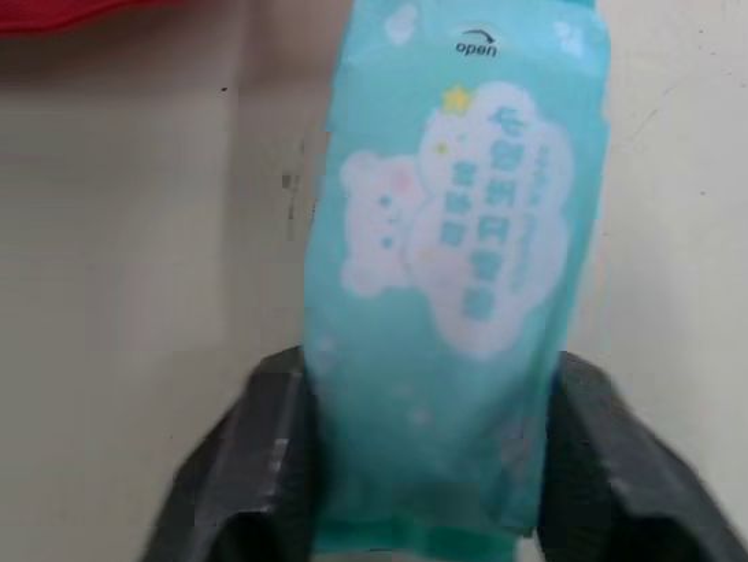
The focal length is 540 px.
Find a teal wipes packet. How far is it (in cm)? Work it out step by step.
Position in the image: (458, 261)
Edges: (307, 252), (574, 293)
Span in the image = sqrt((574 - 307)^2 + (293 - 252)^2) = 270 px
True span ≈ 3.8 cm
Depth = focal length * true span / span in the image = 540 * 3.8 / 270 = 7.6 cm
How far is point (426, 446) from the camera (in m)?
0.072
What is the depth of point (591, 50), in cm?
7.9
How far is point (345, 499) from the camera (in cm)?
7.7
